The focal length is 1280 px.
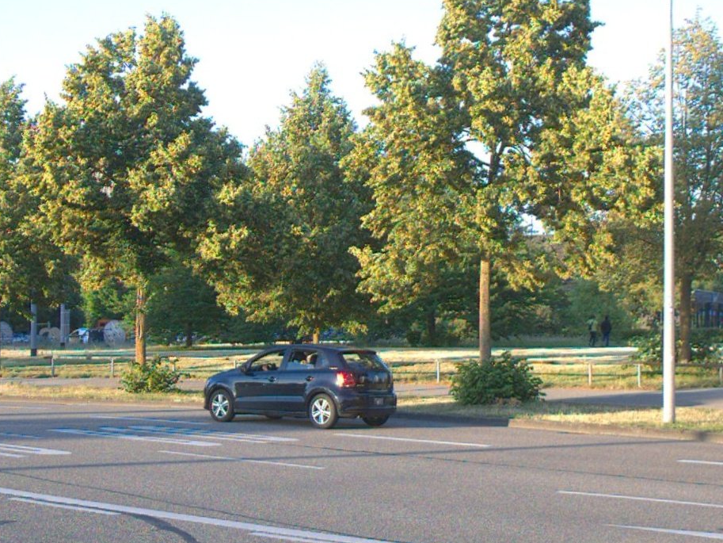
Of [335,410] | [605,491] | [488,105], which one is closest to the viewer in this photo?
[605,491]

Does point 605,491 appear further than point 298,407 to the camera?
No

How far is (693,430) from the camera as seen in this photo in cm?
2141

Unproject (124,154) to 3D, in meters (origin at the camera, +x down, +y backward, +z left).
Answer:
(-2.88, -32.70, 6.11)

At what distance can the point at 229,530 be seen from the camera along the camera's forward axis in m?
10.1

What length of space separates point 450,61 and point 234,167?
884 cm

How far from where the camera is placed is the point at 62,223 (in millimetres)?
33789

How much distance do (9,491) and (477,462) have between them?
6.46 meters

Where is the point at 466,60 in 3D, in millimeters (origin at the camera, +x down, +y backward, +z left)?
(-4052, -26355, -2106)

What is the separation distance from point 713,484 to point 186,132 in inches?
861

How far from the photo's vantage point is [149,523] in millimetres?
10355

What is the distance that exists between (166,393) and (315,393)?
35.2 ft

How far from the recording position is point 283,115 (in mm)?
40527

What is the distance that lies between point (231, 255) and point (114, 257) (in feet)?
15.0

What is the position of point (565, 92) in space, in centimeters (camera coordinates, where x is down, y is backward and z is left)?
(-341, -2631, -406)

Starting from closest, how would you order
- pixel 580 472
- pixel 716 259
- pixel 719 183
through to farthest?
1. pixel 580 472
2. pixel 719 183
3. pixel 716 259

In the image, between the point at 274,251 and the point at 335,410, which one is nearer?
the point at 335,410

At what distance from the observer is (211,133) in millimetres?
33664

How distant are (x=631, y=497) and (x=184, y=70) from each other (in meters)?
22.8

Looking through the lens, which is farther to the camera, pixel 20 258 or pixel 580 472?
pixel 20 258

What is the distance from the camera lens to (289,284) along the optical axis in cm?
4142

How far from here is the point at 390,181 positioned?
2693cm

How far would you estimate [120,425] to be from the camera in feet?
73.3
